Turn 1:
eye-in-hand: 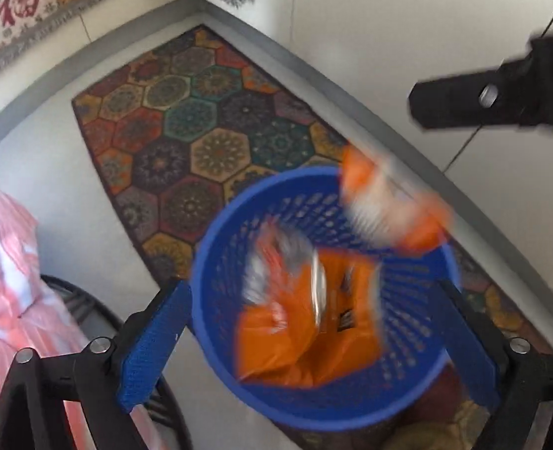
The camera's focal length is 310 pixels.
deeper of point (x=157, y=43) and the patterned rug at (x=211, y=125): Point (x=157, y=43).
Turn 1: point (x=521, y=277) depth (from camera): 45.5 cm.
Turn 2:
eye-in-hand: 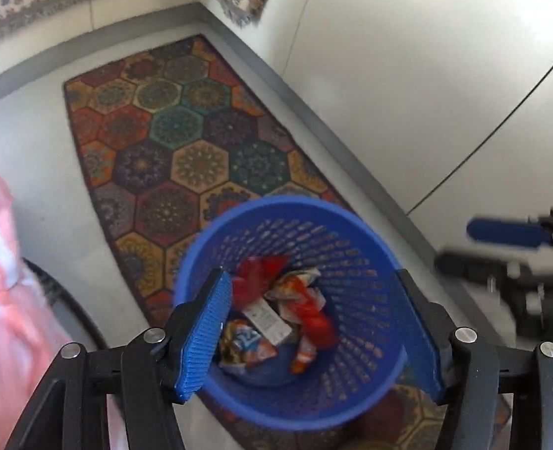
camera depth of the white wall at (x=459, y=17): 27.2 cm.
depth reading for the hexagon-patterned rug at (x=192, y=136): 66.0 cm.
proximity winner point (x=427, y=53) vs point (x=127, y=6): Point (x=427, y=53).
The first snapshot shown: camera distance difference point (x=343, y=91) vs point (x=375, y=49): 20.1 cm.
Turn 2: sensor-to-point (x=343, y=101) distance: 53.4 cm.
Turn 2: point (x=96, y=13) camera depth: 53.9 cm.
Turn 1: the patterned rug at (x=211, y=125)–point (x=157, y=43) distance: 42.4 cm.
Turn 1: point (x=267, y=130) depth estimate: 64.2 cm.
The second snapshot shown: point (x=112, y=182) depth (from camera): 57.5 cm.
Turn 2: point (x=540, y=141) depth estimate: 24.5 cm.
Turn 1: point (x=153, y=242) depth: 54.3 cm.
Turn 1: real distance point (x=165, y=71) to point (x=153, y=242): 48.4 cm.
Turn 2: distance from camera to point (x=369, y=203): 66.3 cm.
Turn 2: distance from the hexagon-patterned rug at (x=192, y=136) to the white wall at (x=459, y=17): 58.2 cm.
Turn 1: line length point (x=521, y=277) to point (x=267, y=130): 62.5 cm.
